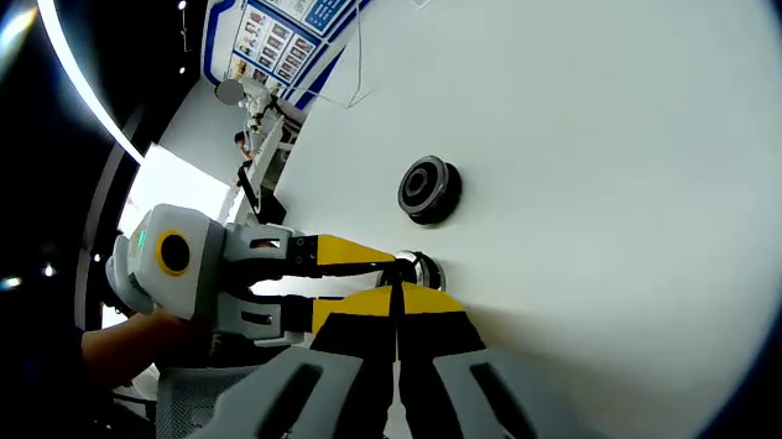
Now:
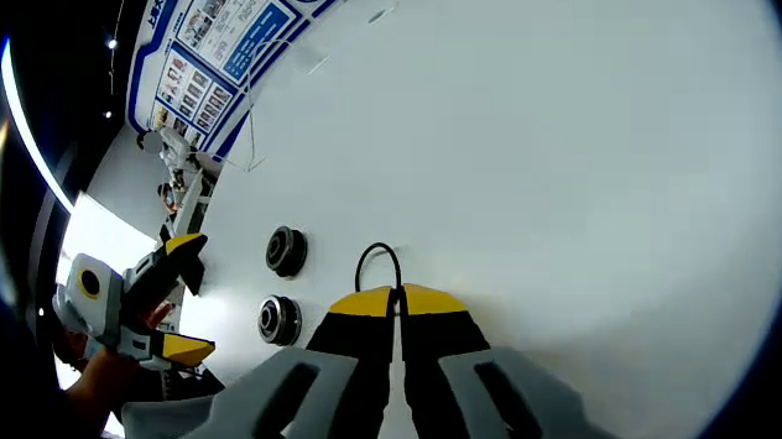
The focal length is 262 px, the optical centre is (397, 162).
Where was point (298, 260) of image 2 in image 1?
[451, 203]
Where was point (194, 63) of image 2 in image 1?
[273, 16]
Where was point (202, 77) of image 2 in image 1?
[282, 29]
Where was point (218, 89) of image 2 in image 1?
[300, 40]
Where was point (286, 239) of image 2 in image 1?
[438, 173]
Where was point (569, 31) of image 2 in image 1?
out of view
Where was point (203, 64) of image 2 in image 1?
[283, 17]
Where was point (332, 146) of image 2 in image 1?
[482, 68]
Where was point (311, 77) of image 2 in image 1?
[422, 11]
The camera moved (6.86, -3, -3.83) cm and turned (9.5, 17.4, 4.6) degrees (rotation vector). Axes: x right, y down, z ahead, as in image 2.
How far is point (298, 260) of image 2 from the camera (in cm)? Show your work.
In image 1: (451, 203)
Lens distortion: too large to triangulate
Depth by eye ≈ 19.2 cm
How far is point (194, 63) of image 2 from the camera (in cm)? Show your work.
In image 1: (273, 16)
Lens distortion: too large to triangulate
Depth by eye ≈ 207.7 cm
